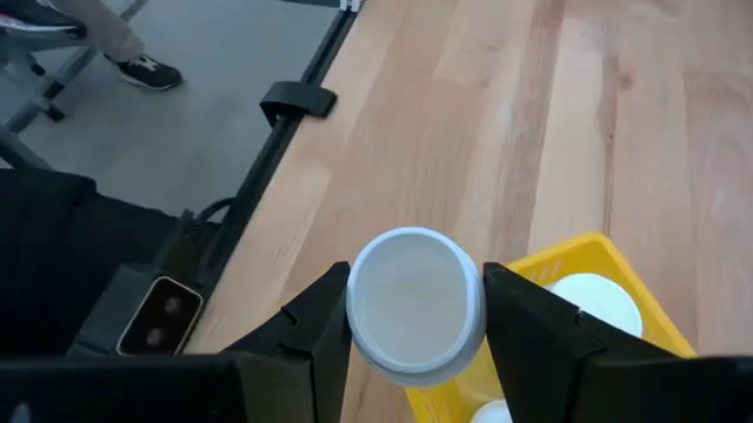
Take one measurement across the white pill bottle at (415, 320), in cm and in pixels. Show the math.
Real span: about 3.7 cm
Edge pixels: (415, 227), (415, 385)
Span in pixels = 385 - 227 = 158 px
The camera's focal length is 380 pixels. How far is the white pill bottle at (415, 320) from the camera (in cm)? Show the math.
Depth = focal length * real span / span in pixels = 380 * 3.7 / 158 = 8.9 cm
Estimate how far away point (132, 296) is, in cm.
18.5
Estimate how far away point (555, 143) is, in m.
0.268
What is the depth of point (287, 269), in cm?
24.1
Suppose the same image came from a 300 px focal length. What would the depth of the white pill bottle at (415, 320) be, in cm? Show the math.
Depth = focal length * real span / span in pixels = 300 * 3.7 / 158 = 7.0 cm
